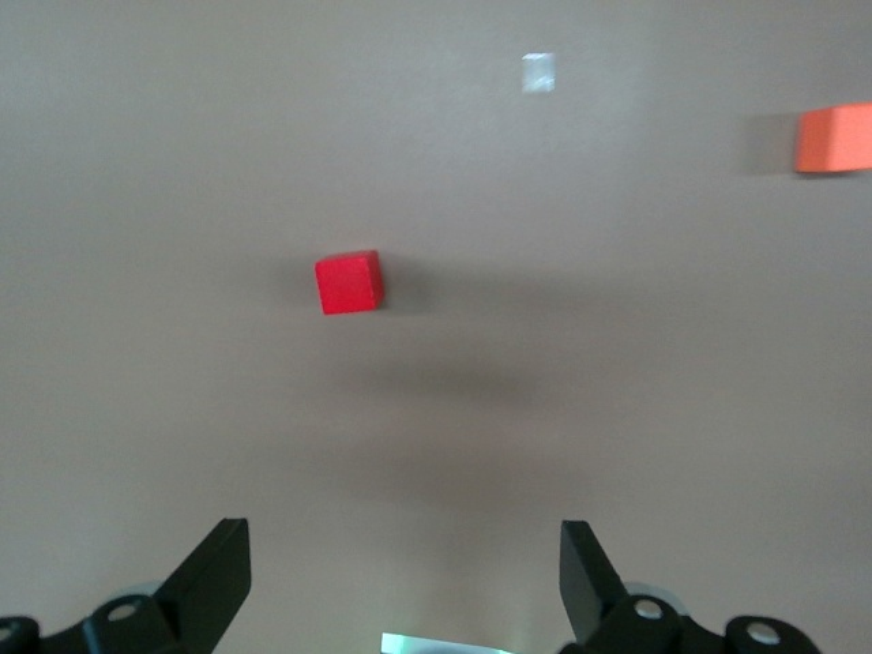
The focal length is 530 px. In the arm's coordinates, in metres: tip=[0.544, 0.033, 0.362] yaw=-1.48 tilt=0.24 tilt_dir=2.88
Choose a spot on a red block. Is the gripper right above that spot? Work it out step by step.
Red block: at (349, 278)
Going straight down, the gripper lands at: (460, 280)
Gap right in the picture ≈ -0.096 m
Gap up in the picture ≈ 0.012 m
Picture right, in the arm's axes = (cos(yaw), sin(yaw)) = (cos(-1.48), sin(-1.48)) = (0.091, -0.996)
Picture up, in the arm's axes = (-sin(yaw), cos(yaw)) = (0.996, 0.091)
Move = gap right × picture right + gap up × picture up = -0.096 × (0.091, -0.996) + 0.012 × (0.996, 0.091) = (0.003, 0.097) m
Target = tip + move = (0.544, 0.033) + (0.003, 0.097) = (0.547, 0.130) m
Distance to move = √(0.003² + 0.097²) = 0.097 m
Lined up (within 0.02 m)? 0.097 ≥ 0.02, so no
